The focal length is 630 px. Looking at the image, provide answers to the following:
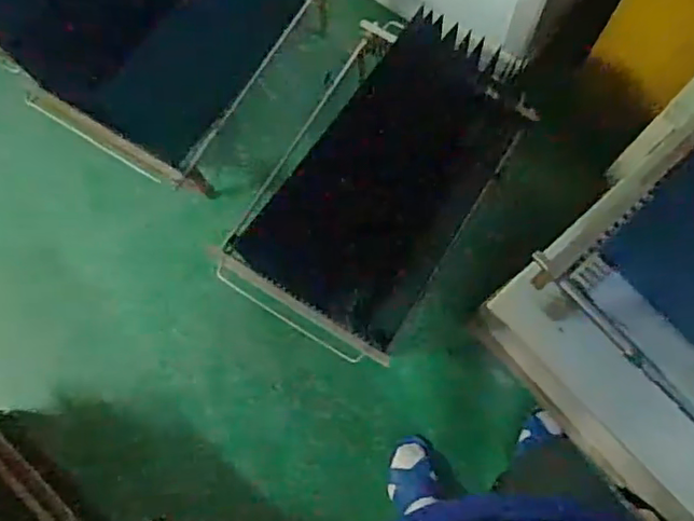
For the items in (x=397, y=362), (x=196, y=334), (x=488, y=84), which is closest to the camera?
(x=488, y=84)

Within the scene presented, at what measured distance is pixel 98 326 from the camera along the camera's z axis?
1.620 m

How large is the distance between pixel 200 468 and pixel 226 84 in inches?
35.98

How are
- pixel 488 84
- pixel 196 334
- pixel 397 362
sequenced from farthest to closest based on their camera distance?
1. pixel 196 334
2. pixel 397 362
3. pixel 488 84

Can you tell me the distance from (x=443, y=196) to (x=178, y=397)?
76.1cm

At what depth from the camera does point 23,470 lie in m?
1.205

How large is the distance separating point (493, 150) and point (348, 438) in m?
0.719

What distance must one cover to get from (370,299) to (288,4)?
729mm

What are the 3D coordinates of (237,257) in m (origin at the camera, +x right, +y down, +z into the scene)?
(-0.231, -0.006, 1.340)

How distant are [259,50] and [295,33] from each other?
0.327ft

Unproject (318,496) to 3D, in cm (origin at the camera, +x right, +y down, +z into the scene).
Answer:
(-6.3, 52.8, 139.9)

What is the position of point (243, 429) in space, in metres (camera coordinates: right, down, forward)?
(-0.234, 0.382, 1.419)

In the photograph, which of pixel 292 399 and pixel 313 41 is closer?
pixel 292 399

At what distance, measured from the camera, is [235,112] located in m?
1.583

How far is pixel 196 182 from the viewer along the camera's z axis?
1493 millimetres

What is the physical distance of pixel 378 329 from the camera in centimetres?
141.5

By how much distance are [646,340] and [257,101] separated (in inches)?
42.46

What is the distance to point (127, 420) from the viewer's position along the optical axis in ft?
4.739

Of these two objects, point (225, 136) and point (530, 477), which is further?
point (225, 136)

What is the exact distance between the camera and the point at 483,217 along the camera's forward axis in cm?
139.0

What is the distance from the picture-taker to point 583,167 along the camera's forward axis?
1519 millimetres

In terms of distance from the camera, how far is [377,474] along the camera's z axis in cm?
141.4

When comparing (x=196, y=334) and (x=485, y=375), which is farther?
(x=196, y=334)
